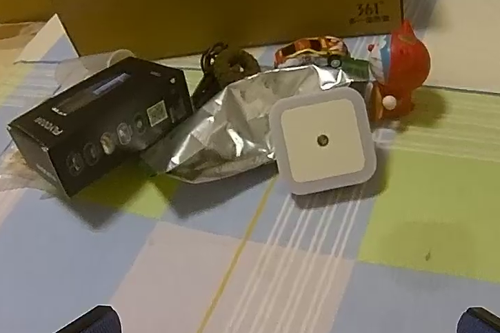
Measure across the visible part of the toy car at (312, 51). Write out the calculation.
Physical size ≈ 6.3 cm
Endpoints: (276, 51), (348, 51)
Size in the image = 348 - 276 = 72 px
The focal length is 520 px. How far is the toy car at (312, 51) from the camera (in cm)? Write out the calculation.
Distance from the camera = focal length × physical size / size in the image = 520 × 6.3 / 72 = 45.5 cm
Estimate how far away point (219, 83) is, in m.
0.429
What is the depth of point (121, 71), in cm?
40.2
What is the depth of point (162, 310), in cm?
31.3
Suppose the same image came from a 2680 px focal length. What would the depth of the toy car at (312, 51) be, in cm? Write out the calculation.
Distance from the camera = focal length × physical size / size in the image = 2680 × 6.3 / 72 = 234.5 cm
